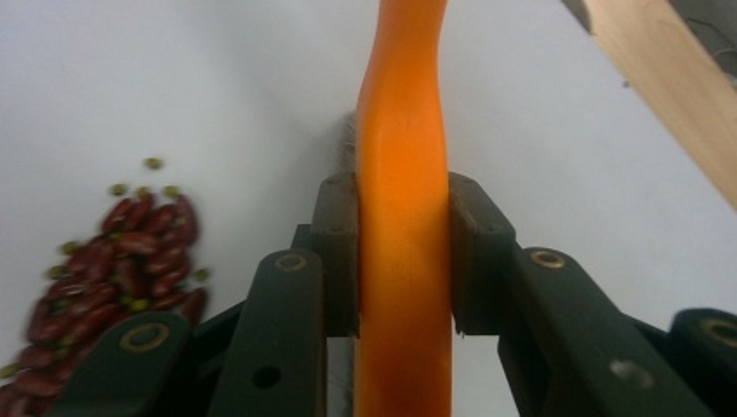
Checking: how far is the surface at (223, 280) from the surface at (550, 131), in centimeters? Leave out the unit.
17.5
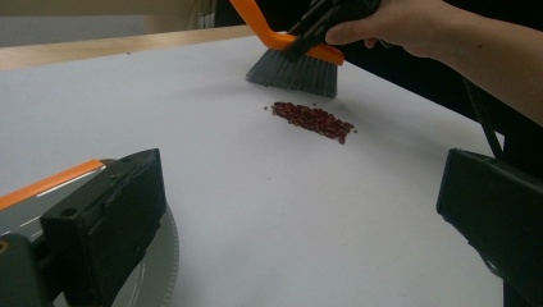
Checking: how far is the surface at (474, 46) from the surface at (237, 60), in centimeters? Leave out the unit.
32.3
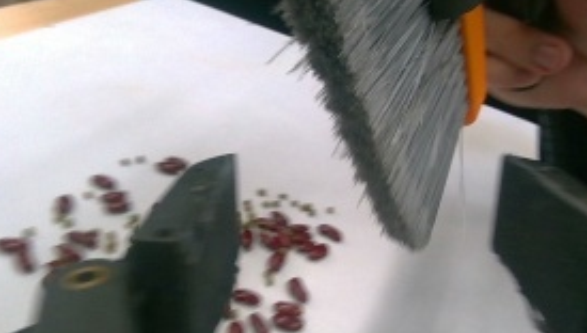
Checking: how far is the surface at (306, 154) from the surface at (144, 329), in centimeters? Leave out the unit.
29.9
